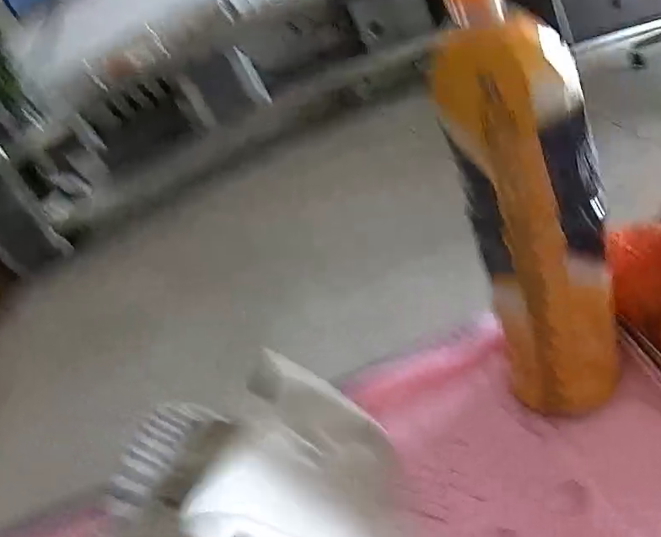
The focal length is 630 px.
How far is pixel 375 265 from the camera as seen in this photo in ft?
4.459

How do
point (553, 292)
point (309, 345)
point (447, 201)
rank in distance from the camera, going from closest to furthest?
point (553, 292) < point (309, 345) < point (447, 201)

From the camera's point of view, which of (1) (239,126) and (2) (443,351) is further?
(1) (239,126)

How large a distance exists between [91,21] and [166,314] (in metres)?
1.124

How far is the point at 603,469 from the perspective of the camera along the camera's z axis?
0.354 meters

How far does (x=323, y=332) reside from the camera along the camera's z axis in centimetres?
122.7

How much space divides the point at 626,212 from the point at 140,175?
60.00 inches

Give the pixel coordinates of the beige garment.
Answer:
(291, 502)

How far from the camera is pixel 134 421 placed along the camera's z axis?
1210 millimetres

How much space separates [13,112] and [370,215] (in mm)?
1291

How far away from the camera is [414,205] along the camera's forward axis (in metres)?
1.510

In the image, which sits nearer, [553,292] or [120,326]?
[553,292]

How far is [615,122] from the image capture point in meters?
1.503

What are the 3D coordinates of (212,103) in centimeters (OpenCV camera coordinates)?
(-36.5, -55.0, 198.6)

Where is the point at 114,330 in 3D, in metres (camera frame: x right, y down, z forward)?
(-0.563, 0.152, 1.569)

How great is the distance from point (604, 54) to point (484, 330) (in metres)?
1.811

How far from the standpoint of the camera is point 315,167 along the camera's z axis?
6.243 ft

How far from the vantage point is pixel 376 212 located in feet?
5.075

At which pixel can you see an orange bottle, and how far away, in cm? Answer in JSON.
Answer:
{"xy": [535, 233], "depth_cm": 33.7}
